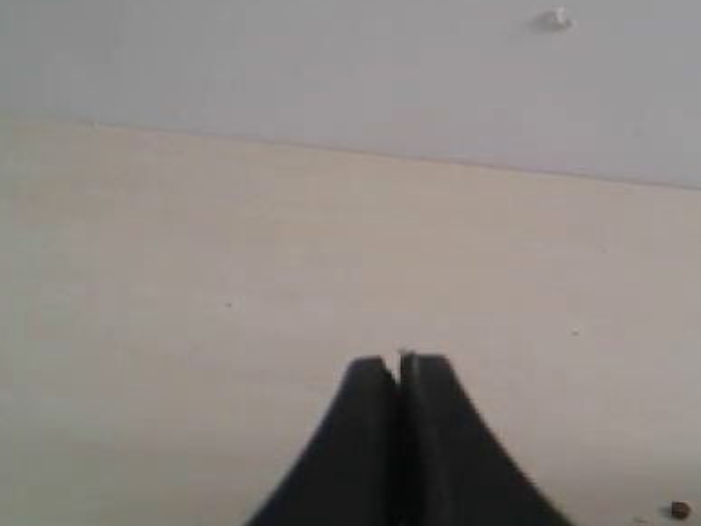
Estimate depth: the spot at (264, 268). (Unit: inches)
22.3 inches
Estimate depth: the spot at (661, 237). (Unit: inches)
25.6 inches
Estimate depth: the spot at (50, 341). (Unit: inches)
19.2 inches
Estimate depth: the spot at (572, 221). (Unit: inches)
26.0 inches
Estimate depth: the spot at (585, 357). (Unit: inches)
20.3 inches
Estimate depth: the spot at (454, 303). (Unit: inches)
21.8 inches
